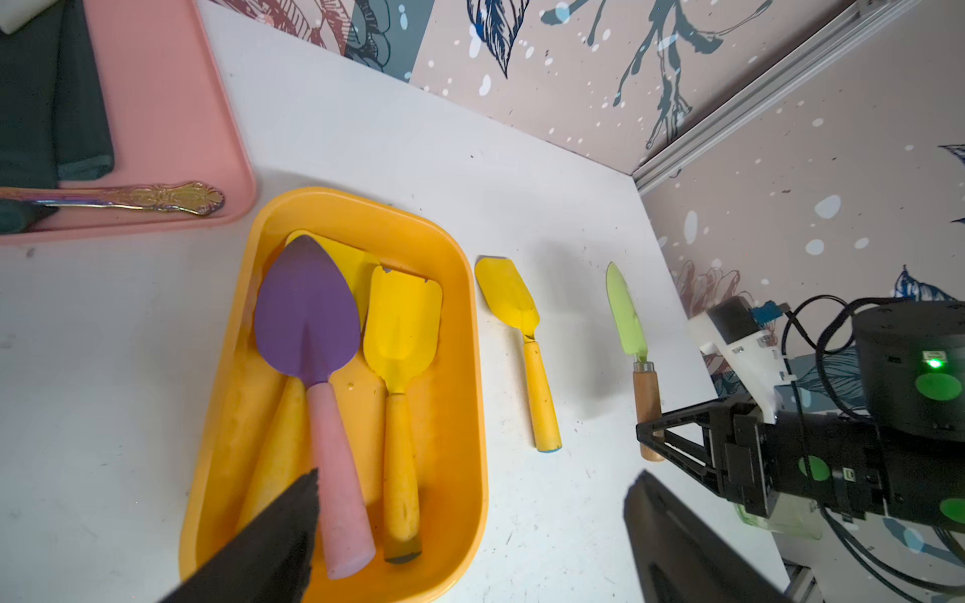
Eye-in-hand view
> If the purple shovel at [308, 308] slid sideways at a constant speed, which way, left or right, would get it out of the photo sooner?
Left
> The purple shovel at [308, 308] would end up on which side, right or left, if the picture were turned through 360°?
Left
